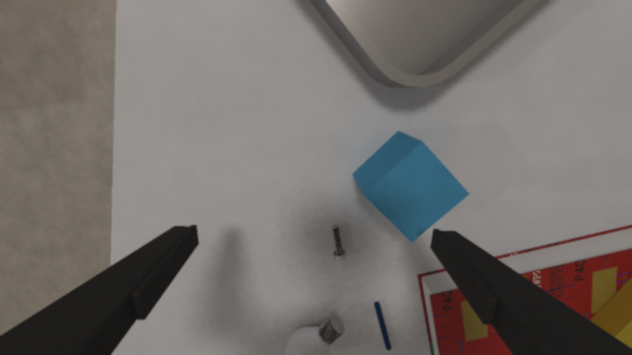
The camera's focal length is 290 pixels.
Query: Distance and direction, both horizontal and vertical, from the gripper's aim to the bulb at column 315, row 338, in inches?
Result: 0.0 right, 3.4 down
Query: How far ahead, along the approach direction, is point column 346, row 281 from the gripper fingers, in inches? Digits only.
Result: 2.0
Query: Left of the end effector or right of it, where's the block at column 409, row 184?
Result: right
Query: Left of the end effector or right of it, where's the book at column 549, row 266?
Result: right
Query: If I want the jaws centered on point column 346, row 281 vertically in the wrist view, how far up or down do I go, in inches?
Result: 2.4 down
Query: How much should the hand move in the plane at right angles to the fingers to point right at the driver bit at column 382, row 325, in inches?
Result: 1.7 right, 3.7 down
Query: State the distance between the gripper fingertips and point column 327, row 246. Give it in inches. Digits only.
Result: 2.5
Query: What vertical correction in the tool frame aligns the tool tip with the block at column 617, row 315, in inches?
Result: 2.6 down
